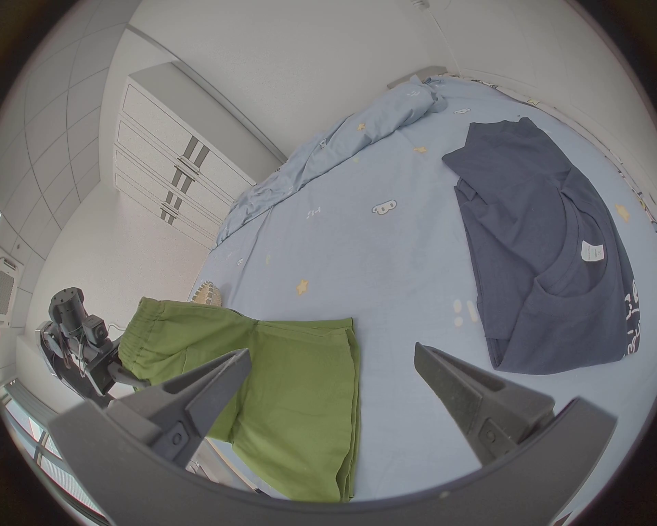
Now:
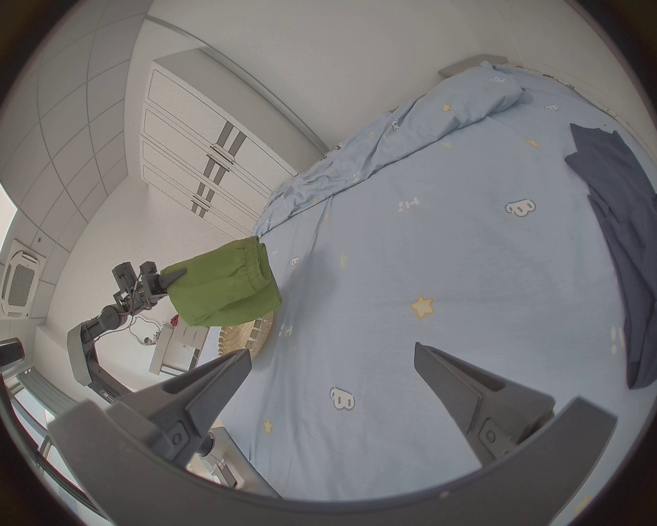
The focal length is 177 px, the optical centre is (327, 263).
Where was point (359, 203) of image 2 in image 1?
[287, 212]
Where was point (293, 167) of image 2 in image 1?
[252, 178]
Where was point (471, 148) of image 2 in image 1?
[371, 161]
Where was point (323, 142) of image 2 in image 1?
[282, 153]
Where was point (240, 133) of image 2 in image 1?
[204, 146]
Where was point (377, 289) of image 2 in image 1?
[281, 277]
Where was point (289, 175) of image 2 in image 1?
[248, 185]
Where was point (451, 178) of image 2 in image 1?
[346, 189]
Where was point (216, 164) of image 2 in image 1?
[183, 175]
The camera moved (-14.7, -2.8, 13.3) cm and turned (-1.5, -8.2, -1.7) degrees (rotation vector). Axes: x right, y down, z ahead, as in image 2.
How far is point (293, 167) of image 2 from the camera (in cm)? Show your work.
Match in image 1: (252, 178)
Lens distortion: too large to triangulate
Depth: about 121.7 cm
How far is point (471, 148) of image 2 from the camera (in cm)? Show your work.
Match in image 1: (371, 161)
Lens distortion: too large to triangulate
Depth: about 30.7 cm
